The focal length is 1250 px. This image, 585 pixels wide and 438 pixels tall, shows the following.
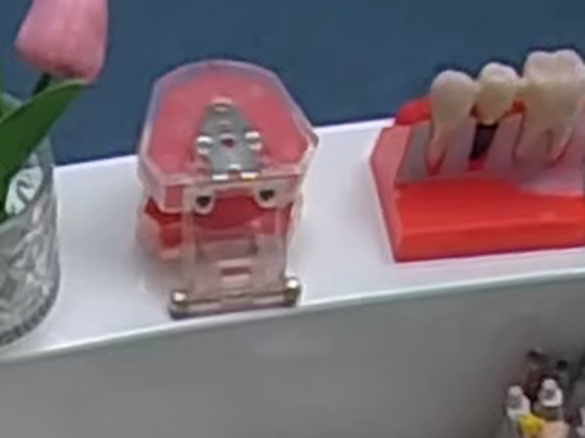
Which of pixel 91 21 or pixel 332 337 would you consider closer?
pixel 91 21

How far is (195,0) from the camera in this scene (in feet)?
7.149

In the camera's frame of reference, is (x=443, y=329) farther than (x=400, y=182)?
Yes

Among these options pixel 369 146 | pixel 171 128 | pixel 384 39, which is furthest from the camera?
pixel 384 39

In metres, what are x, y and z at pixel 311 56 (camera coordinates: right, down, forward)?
(0.031, -0.266, 2.068)

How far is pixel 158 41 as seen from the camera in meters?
2.017

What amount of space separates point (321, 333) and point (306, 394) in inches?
1.48

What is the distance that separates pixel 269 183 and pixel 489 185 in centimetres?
12.6

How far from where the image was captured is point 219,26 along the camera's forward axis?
2.115m

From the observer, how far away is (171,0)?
2155mm

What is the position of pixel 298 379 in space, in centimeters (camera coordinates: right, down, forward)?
(0.4, 9.6, 75.1)

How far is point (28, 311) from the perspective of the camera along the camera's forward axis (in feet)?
1.734

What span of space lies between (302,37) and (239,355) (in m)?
1.435

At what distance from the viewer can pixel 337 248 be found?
588 millimetres

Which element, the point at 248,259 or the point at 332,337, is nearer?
the point at 248,259

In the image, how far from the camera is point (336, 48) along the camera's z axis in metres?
2.102

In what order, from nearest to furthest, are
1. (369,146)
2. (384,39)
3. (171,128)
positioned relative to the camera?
(171,128)
(369,146)
(384,39)

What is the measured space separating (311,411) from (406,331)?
0.244 ft

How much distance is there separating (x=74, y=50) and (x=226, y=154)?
0.087 m

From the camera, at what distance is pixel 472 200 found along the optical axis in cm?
60.5

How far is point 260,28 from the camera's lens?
2125 mm

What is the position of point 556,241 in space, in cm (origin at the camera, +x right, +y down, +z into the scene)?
(12.3, 1.1, 60.0)

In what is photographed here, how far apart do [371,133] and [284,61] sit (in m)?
1.453
